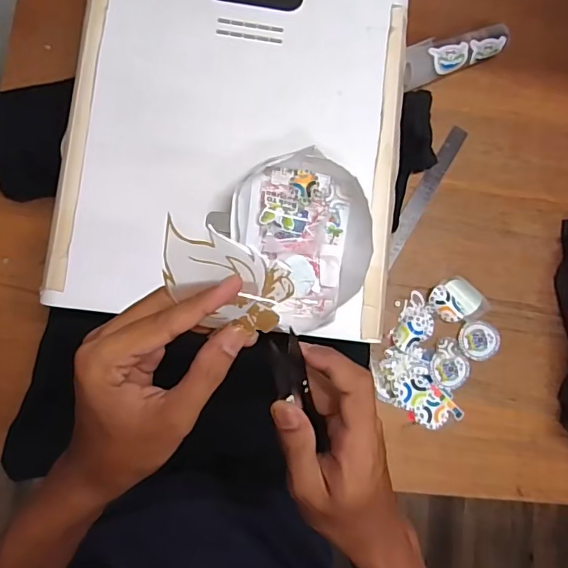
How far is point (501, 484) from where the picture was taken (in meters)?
0.765

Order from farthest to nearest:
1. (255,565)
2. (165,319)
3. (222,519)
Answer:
(222,519)
(255,565)
(165,319)

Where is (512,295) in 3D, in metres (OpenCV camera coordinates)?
(0.355, 0.019, 0.798)

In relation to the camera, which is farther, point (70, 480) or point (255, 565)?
point (255, 565)

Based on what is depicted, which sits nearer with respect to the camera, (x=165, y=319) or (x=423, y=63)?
(x=165, y=319)

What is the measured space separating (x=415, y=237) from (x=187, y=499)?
1.718ft

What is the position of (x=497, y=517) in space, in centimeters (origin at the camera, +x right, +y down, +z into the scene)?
(64.1, 71.0, 154.0)

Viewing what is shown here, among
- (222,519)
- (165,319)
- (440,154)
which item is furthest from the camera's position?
(440,154)

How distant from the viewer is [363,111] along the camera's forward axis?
620mm

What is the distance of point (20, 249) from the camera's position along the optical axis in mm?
685

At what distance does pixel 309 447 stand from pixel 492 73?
2.586 feet

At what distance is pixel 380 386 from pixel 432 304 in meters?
0.150

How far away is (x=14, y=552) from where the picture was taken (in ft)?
0.924

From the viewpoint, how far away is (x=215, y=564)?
1.268ft

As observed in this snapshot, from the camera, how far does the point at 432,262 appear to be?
786 mm

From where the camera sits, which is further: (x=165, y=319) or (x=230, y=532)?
(x=230, y=532)

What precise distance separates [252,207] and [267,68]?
185mm

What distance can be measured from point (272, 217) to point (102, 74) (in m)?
0.269

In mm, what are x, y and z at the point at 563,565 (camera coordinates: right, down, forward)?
(853, 867, 1579)

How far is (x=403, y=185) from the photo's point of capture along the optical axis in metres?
0.791

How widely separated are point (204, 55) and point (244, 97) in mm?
72

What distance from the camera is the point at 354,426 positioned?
0.291m

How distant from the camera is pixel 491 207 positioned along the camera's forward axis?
806mm
